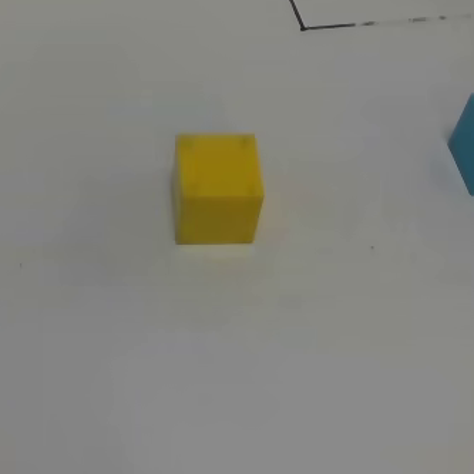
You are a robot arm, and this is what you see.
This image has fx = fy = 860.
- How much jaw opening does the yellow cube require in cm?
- around 4.3 centimetres
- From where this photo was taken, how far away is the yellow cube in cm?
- around 41.2 centimetres
